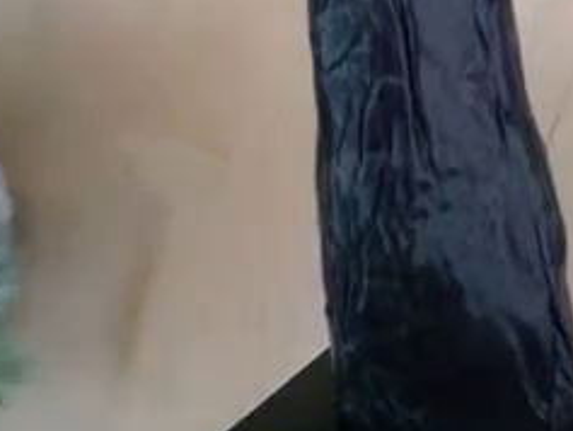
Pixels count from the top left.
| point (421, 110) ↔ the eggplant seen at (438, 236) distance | 1.4 centimetres |
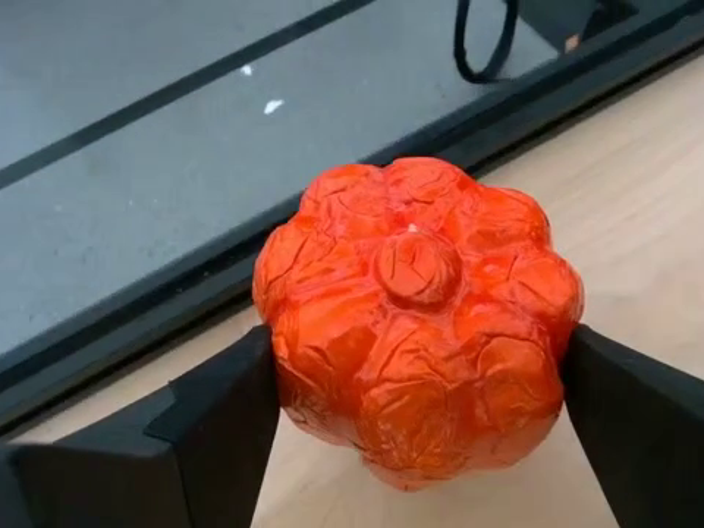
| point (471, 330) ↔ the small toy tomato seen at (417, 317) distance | 1.0 centimetres |
